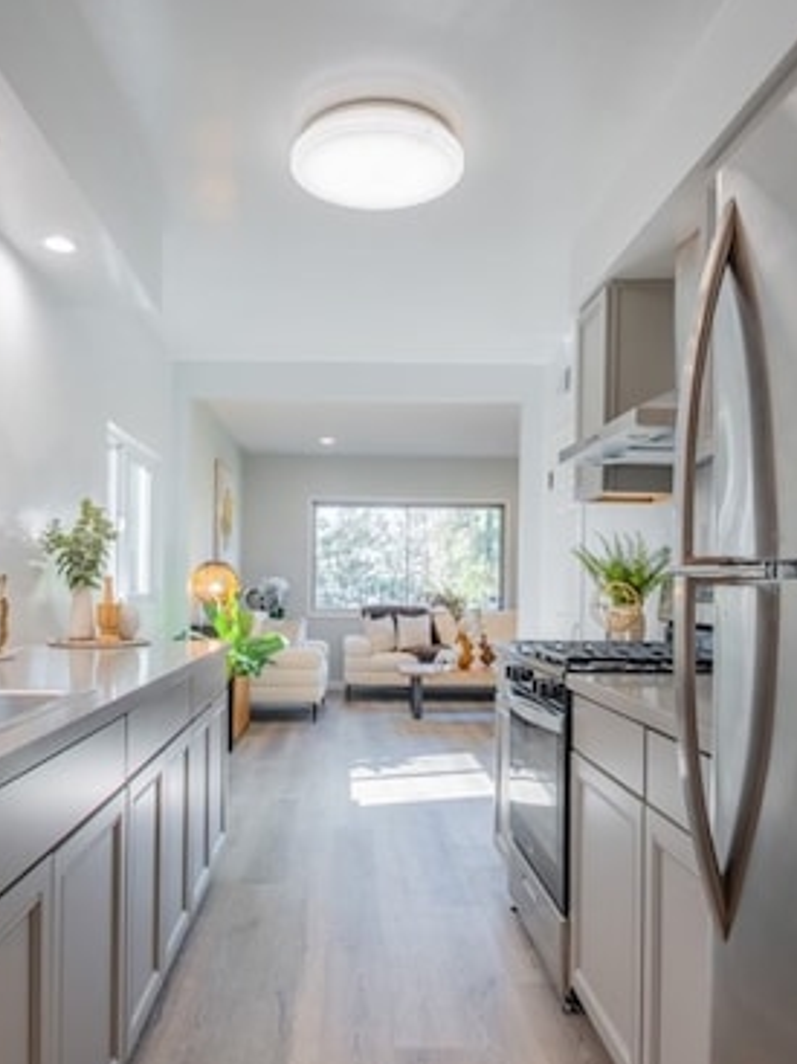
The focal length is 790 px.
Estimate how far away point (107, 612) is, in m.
2.900
